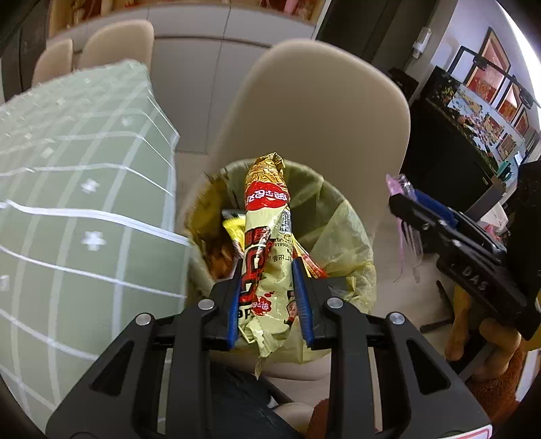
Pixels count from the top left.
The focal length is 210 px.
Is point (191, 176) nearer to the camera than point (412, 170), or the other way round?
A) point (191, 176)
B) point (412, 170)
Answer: A
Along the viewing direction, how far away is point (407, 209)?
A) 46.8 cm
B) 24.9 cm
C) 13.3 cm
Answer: C
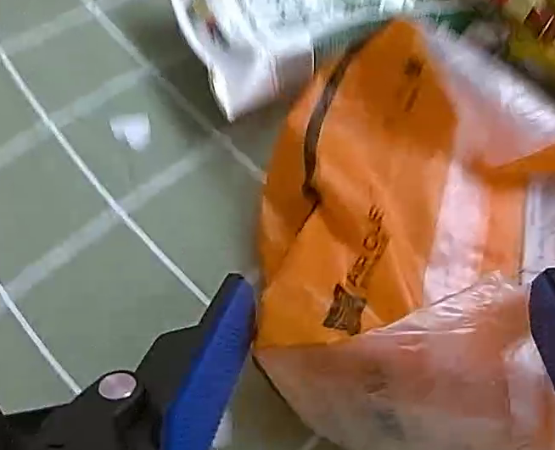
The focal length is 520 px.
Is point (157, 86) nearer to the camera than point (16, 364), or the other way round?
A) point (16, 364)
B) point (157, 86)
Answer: A
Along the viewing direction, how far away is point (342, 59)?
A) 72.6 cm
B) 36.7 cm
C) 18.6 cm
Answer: C
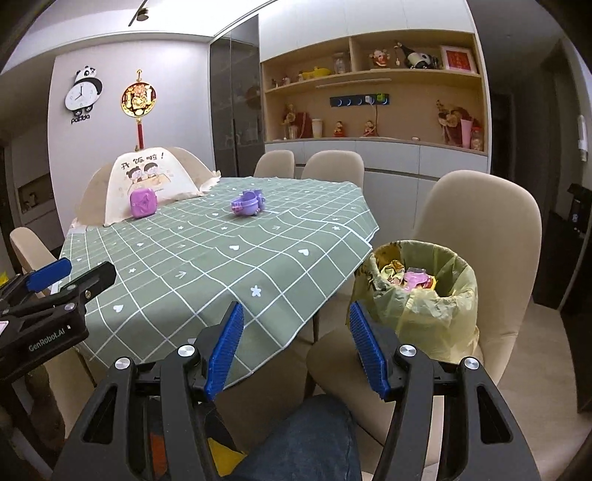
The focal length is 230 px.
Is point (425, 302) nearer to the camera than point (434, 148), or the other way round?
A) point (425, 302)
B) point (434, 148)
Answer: A
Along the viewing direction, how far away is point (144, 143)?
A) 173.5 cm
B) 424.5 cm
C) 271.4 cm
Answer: A
